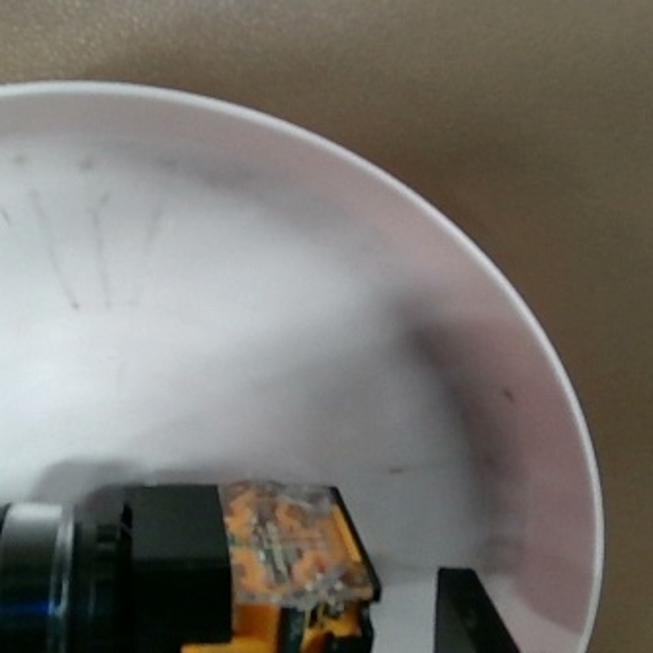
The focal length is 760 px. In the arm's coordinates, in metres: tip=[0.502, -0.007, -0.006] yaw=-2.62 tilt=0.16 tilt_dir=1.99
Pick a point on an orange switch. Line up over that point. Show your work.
Orange switch: at (227, 573)
Spot straight below the gripper: (220, 585)
Offset right in the picture ≈ 0.004 m
Offset up in the picture ≈ 0.025 m
Picture right, in the arm's axes = (cos(yaw), sin(yaw)) = (cos(-2.62), sin(-2.62)) = (-0.867, -0.498)
Picture up, in the arm's axes = (-sin(yaw), cos(yaw)) = (0.498, -0.867)
Move = offset right × picture right + offset up × picture up = 0.004 × (-0.867, -0.498) + 0.025 × (0.498, -0.867) = (0.009, -0.024) m
Goal = tip + move = (0.502, -0.007) + (0.009, -0.024) = (0.511, -0.031) m
Length of the move = √(0.009² + (-0.024)²) = 0.026 m
Lined up before moving (within 0.02 m)? 0.026 ≥ 0.02, so no
